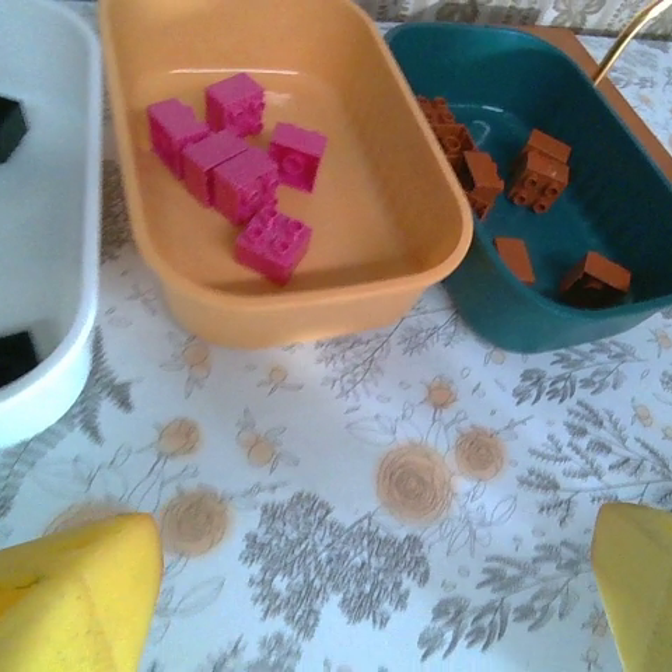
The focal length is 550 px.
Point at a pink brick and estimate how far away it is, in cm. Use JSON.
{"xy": [297, 147], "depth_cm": 31.8}
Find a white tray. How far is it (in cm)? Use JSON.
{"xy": [4, 255], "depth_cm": 27.3}
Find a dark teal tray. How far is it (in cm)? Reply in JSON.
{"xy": [508, 84], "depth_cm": 42.7}
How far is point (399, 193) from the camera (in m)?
0.336
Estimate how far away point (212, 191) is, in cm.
31.0
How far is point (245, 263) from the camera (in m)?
0.304
